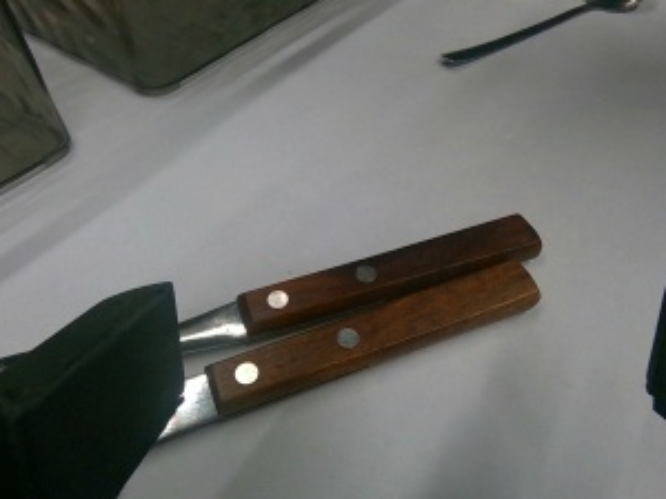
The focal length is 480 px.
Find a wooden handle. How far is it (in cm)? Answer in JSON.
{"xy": [349, 344], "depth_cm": 13.0}
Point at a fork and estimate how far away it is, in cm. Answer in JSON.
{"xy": [303, 300], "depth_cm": 13.7}
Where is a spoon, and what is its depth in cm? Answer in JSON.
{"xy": [462, 56], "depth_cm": 24.0}
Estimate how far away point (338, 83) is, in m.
0.219
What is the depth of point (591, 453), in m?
0.130
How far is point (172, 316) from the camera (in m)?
0.081
